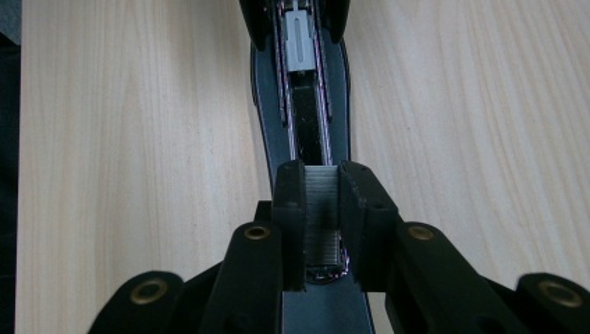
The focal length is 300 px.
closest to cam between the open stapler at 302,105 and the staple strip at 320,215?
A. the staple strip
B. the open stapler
A
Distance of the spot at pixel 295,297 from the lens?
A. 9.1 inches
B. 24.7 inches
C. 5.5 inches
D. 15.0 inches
C
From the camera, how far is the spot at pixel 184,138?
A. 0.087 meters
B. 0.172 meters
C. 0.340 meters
B
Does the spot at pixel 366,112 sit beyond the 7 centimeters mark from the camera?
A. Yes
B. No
A
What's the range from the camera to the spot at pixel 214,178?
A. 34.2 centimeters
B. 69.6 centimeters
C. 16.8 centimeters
C
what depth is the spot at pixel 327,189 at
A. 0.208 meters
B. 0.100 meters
B
